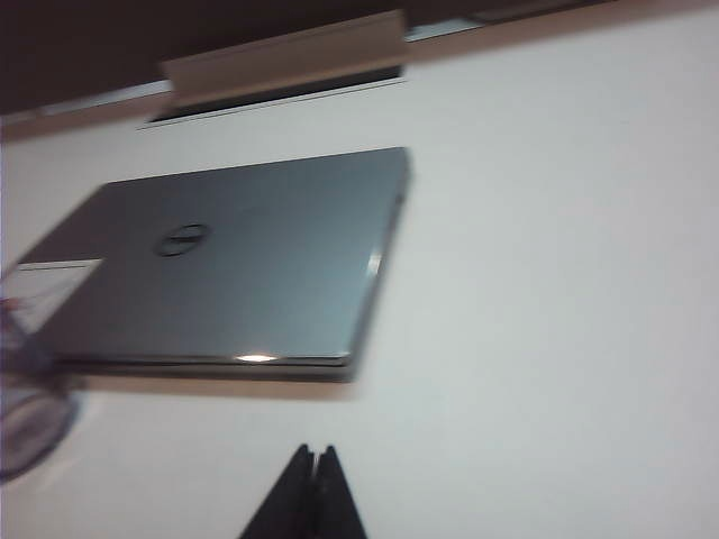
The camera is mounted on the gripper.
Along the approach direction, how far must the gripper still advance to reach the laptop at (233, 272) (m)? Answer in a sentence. Only counting the approach direction, the laptop at (233, 272) is forward of the fingertip plane by 0.224 metres.
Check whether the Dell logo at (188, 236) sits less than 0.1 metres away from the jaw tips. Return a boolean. false
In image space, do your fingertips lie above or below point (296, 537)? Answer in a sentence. The fingertips appear above point (296, 537) in the image.
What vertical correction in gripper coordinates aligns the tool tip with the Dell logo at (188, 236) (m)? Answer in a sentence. The up/down move of the end effector in its own frame that lines it up with the Dell logo at (188, 236) is 0.104 metres down.
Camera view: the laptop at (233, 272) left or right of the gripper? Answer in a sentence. The lateral correction needed for the laptop at (233, 272) is to the left.
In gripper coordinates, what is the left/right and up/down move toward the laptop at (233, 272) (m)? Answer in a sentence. In the gripper frame, pointing the fingers straight at the laptop at (233, 272) calls for a shift of 0.084 metres left and 0.098 metres down.
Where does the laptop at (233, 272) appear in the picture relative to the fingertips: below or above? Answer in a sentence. The laptop at (233, 272) appears above the fingertips in the picture.
